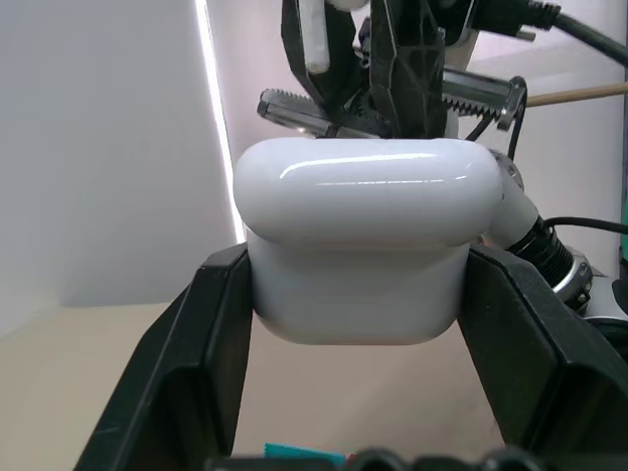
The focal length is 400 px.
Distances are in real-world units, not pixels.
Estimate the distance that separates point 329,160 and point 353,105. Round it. 7 centimeters.
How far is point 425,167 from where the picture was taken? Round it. 7 centimeters.
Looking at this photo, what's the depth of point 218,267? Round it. 8 centimeters.
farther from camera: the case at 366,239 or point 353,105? Point 353,105.
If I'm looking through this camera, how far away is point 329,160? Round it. 7 centimeters.
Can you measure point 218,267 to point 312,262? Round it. 2 centimeters.
